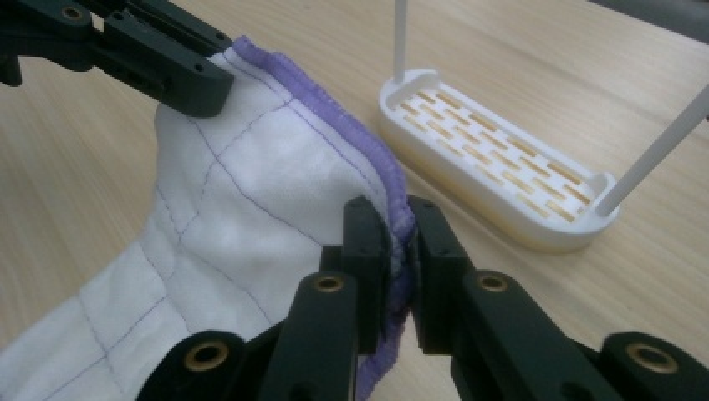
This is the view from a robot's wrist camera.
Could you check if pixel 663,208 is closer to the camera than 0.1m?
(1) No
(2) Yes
1

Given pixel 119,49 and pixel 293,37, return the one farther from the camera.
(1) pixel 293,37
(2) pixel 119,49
1

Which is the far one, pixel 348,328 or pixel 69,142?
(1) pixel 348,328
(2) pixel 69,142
2

